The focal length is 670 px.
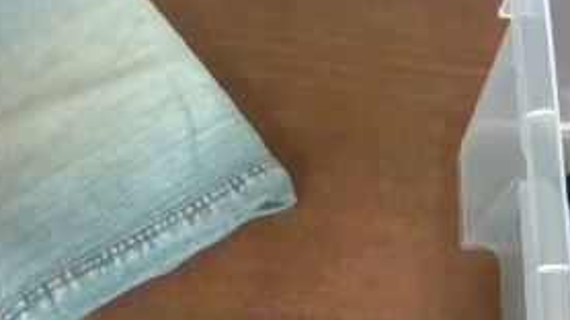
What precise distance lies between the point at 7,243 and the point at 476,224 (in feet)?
0.72

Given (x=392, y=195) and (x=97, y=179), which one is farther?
(x=392, y=195)

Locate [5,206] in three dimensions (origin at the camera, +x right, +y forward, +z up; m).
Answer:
(-0.125, 0.289, -0.021)

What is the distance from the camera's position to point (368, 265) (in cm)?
33.3

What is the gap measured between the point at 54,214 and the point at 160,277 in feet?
0.21

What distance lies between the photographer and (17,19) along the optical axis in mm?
338

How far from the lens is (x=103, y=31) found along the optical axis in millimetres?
347

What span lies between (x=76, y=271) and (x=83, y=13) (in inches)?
5.69

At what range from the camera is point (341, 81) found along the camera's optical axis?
0.38 m

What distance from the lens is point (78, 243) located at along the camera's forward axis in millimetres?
285

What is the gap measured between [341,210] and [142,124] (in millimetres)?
110

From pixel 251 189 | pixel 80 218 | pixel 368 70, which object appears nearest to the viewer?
pixel 80 218

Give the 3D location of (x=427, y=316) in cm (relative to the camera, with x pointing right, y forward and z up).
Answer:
(6.9, 32.2, -7.6)

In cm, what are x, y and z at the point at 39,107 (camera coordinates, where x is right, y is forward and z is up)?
(-11.8, 31.6, 2.5)

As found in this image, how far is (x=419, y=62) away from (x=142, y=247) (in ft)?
0.63

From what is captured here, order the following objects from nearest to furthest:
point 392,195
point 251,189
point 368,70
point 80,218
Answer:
point 80,218 < point 251,189 < point 392,195 < point 368,70

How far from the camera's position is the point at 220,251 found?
333 millimetres

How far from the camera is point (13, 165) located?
299 mm

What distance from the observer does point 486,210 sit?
0.31m

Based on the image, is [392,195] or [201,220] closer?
[201,220]

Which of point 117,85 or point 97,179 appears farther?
point 117,85

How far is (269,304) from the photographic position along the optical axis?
322 mm

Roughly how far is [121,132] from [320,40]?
0.442ft
